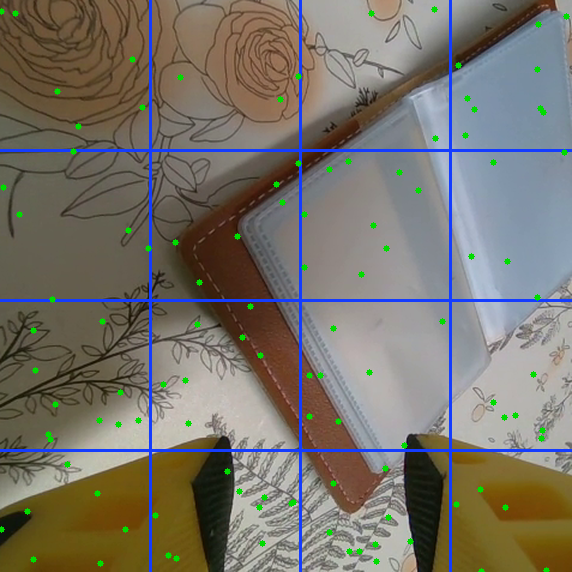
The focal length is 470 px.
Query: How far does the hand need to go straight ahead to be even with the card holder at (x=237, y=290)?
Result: About 27 millimetres
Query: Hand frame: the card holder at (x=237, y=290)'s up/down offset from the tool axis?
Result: 24 millimetres up
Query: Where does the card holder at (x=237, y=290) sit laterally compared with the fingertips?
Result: 19 millimetres to the left
